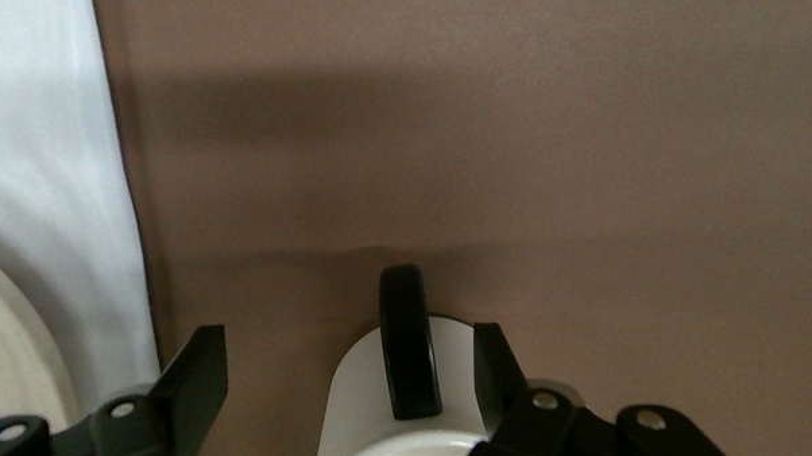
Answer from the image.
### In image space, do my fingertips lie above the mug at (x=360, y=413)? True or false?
true

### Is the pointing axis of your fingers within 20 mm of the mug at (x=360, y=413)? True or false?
false

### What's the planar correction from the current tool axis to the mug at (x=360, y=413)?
right: 3 mm / down: 34 mm

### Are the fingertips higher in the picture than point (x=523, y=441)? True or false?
true

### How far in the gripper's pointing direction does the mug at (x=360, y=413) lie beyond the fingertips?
15 mm

